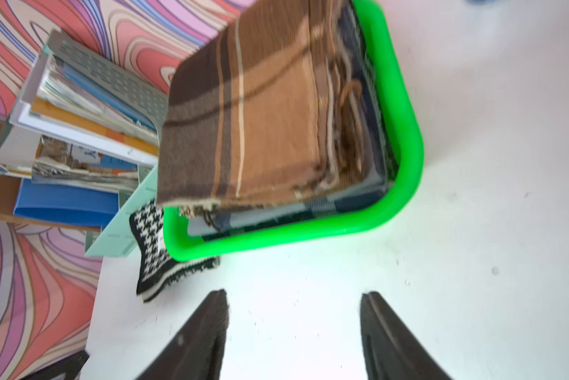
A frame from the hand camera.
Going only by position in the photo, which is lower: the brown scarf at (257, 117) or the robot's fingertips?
The robot's fingertips
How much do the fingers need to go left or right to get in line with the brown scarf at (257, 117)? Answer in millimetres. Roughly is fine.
Left: 45 mm
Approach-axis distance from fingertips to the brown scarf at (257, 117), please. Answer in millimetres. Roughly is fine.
171 mm
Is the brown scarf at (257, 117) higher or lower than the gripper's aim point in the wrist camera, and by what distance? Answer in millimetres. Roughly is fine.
Up: 30 mm
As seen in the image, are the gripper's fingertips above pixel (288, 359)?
Yes
